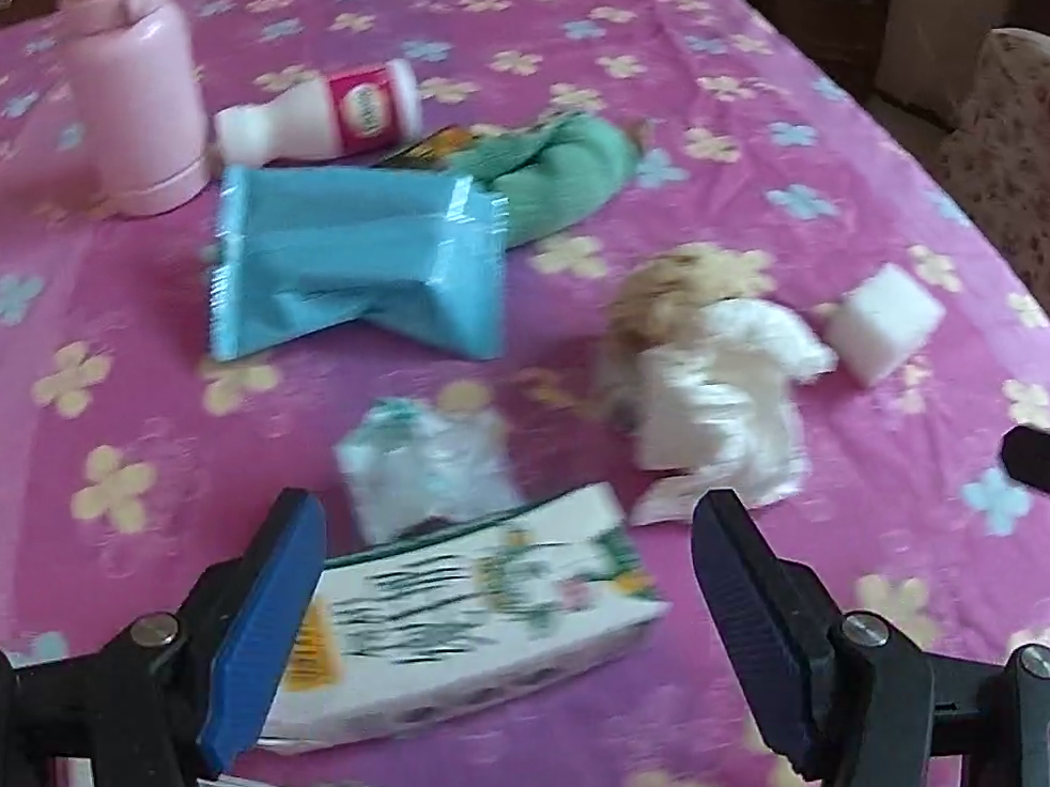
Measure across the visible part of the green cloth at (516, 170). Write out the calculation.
Real size ≈ 5.5 cm
Endpoints: (511, 130), (526, 243)
Apparent size = √((526 - 511)² + (243 - 130)²) = 114 px
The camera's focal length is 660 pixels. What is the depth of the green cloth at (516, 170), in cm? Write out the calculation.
Distance from the camera = focal length × real size / apparent size = 660 × 5.5 / 114 = 31.8 cm
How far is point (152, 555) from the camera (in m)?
0.202
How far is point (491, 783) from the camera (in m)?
0.164
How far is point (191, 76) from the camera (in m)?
0.304
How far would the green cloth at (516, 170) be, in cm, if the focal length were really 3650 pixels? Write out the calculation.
Distance from the camera = focal length × real size / apparent size = 3650 × 5.5 / 114 = 176.1 cm
